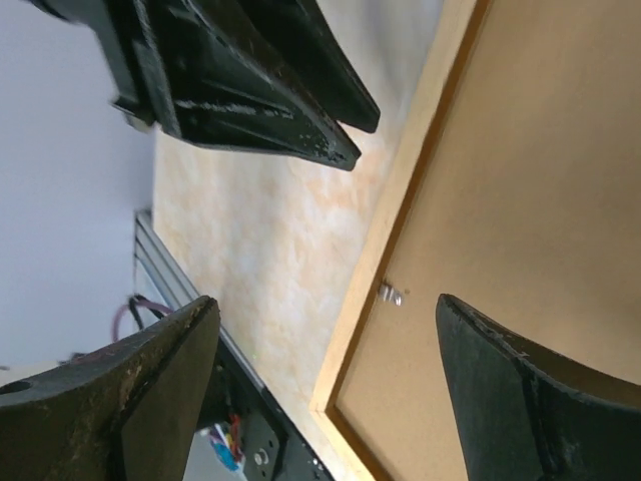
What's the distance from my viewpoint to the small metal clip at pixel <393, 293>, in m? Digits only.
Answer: 0.231
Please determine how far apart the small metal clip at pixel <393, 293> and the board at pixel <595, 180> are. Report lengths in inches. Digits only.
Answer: 4.4
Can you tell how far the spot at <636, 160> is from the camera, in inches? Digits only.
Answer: 5.5
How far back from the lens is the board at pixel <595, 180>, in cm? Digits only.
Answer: 15.1
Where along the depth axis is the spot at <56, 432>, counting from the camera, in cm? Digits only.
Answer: 6.4
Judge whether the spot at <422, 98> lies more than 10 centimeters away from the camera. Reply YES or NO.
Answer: YES
